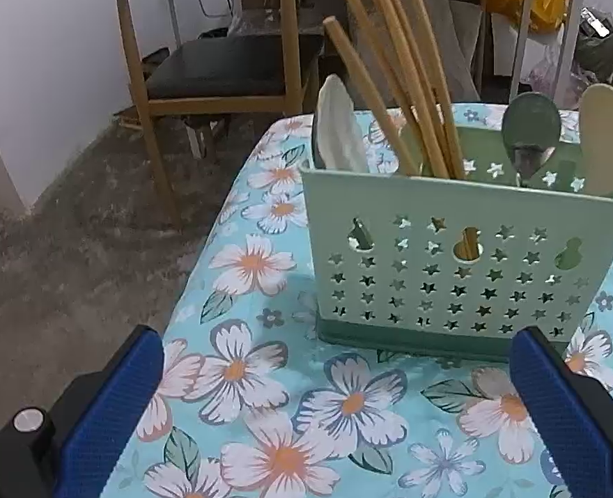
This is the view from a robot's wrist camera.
- Quick check: how far is the chopsticks at (404, 73) from the green utensil caddy at (466, 262)? Report lengths in centimetres. Leave out the unit.
= 11.1
- Give the range difference of the point at (10, 211) relative to the point at (197, 374). Report lengths in centimetres. Leave out the unit.
= 100.4
- Taking 50 centimetres as the threshold, is the point at (99, 366) beyond it from the camera?
= Yes.
- how far between the point at (452, 154) and the point at (186, 421)
Report lengths in centimetres. Leave out the unit.
= 23.7
- camera to the green utensil caddy at (466, 262) distance pls
Report lengths in centimetres. Leave out the unit.
= 22.7
- Depth of the chopsticks at (404, 73) from the viewer? Report lengths in centimetres. Leave out the unit.
= 21.9
